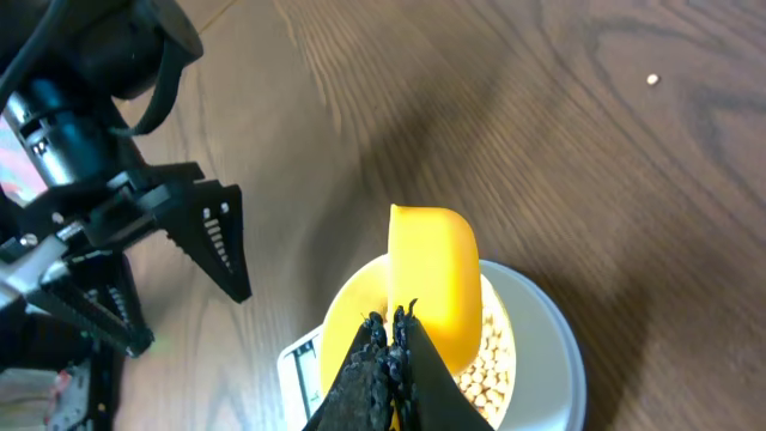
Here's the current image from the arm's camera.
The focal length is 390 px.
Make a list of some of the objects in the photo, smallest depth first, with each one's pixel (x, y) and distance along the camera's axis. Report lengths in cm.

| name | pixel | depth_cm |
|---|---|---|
| white plate | [549, 390] | 21.1 |
| yellow bowl | [365, 291] | 25.8 |
| white smartphone | [297, 365] | 32.4 |

